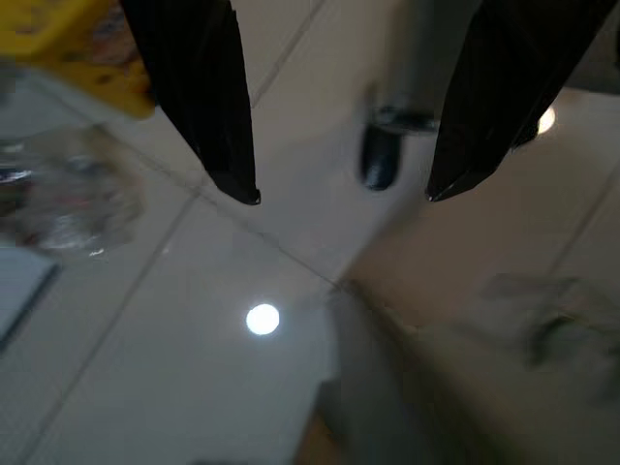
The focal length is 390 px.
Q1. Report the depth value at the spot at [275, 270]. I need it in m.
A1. 0.657 meters

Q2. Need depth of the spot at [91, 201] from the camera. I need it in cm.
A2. 59.1 centimeters

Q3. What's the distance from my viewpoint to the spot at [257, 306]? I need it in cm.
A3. 65.8 centimeters

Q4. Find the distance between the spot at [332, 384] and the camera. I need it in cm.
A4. 66.5 centimeters

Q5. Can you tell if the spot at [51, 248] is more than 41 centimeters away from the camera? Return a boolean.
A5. True

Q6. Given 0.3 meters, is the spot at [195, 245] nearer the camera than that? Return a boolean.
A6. False

